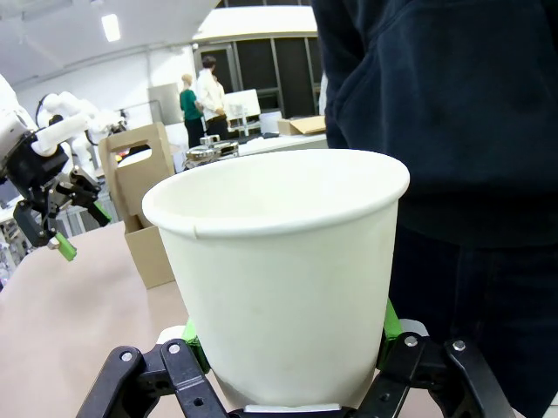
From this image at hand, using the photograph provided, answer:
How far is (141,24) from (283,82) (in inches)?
136.19

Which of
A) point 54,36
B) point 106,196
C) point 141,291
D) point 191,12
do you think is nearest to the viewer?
point 141,291

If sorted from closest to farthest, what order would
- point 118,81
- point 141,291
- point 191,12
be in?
point 141,291, point 191,12, point 118,81

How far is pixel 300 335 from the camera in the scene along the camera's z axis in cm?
7.8

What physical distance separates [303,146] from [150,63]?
17.340ft

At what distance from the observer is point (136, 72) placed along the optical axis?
5.248 m

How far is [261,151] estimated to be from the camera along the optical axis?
145.3 cm

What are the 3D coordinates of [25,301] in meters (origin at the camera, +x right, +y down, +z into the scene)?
(-0.462, 0.156, 0.431)

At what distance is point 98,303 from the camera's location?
41.3cm

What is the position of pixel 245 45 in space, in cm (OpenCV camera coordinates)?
(-70.1, -355.9, 593.1)

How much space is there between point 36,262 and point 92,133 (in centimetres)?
177.5

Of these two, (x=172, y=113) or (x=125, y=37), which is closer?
(x=125, y=37)

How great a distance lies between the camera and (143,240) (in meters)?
0.410

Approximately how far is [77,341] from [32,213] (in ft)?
0.586

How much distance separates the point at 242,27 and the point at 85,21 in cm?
358.2

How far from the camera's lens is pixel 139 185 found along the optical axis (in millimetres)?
474

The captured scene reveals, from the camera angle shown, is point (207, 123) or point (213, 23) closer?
point (207, 123)

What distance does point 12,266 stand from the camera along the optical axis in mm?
1635

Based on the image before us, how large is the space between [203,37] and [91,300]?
20.616ft

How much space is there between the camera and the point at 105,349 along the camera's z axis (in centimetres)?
31.5

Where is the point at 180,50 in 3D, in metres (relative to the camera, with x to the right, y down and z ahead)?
(-1.946, -3.304, 5.492)

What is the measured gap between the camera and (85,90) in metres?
4.904
